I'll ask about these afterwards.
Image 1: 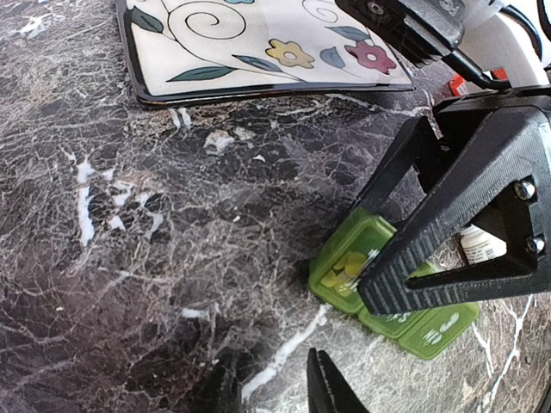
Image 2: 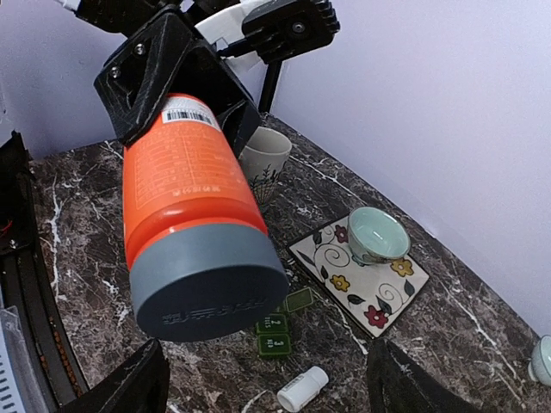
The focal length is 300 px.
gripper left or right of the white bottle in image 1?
left

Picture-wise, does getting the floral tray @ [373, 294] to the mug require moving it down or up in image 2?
up

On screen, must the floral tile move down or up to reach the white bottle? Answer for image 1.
down

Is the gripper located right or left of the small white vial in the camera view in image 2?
left

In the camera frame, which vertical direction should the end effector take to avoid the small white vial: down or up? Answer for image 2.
up

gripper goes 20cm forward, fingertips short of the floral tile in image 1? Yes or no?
No.

